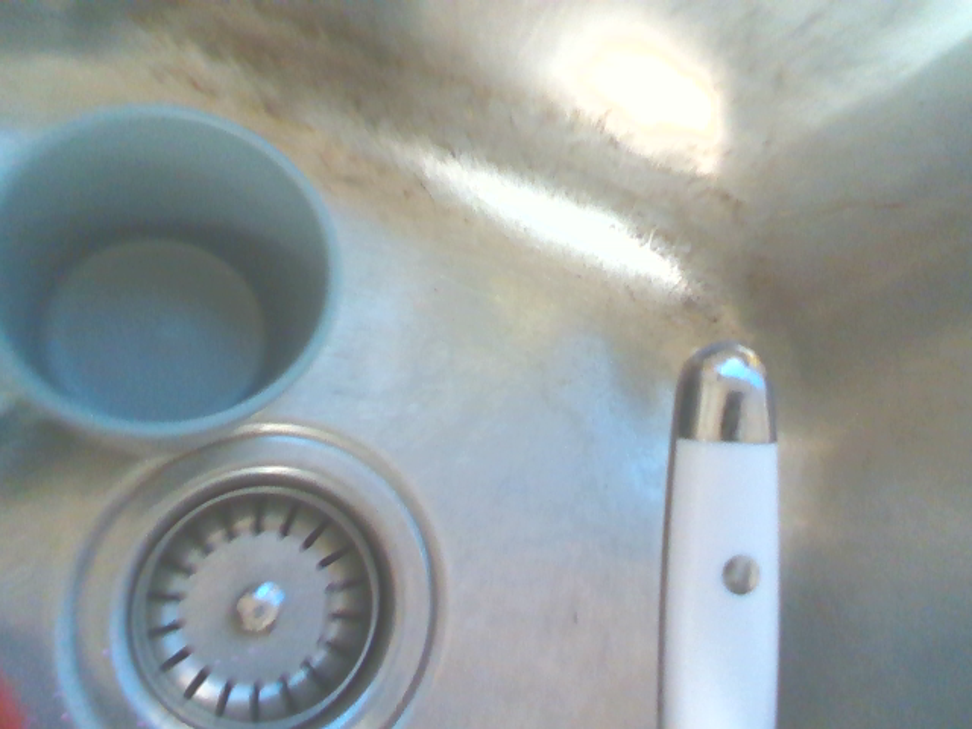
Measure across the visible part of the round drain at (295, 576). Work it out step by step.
True size ~ 11.7 cm
Endpoints: (75, 576), (432, 576)
Size in pixels = 432 - 75 = 357 px
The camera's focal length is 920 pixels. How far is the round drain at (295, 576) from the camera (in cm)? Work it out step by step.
Depth = focal length * true size / size in pixels = 920 * 11.7 / 357 = 30.2 cm
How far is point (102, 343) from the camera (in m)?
0.313
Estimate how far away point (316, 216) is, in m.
0.272
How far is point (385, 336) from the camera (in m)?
0.343
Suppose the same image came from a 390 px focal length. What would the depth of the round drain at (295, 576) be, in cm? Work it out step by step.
Depth = focal length * true size / size in pixels = 390 * 11.7 / 357 = 12.8 cm
